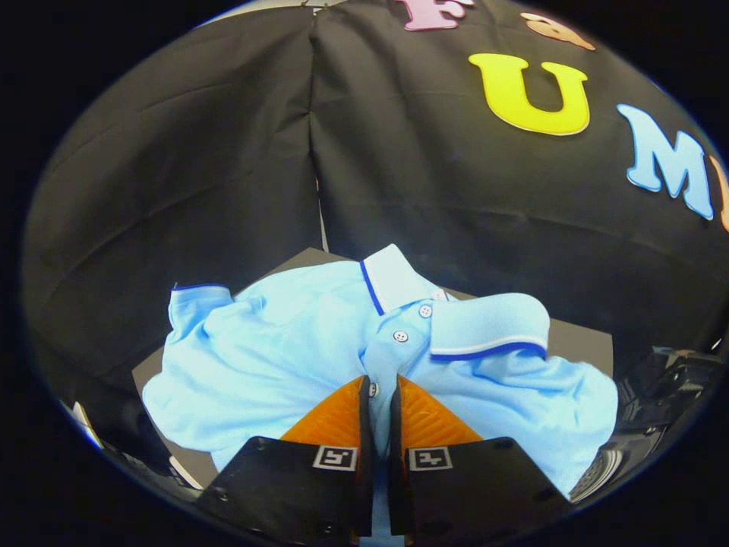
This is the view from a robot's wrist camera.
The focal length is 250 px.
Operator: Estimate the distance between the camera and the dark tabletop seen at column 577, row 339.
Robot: 5.7 in.
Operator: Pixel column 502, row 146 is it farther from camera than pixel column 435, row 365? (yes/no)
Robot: Yes.
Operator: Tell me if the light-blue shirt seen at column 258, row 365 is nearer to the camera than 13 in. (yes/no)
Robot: Yes.
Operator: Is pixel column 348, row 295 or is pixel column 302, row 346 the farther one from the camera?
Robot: Pixel column 348, row 295.
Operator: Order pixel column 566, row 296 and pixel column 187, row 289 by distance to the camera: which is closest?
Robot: Pixel column 187, row 289.
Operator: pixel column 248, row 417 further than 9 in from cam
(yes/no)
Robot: No.
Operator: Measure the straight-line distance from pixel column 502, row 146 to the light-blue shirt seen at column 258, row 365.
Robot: 27.0 in.
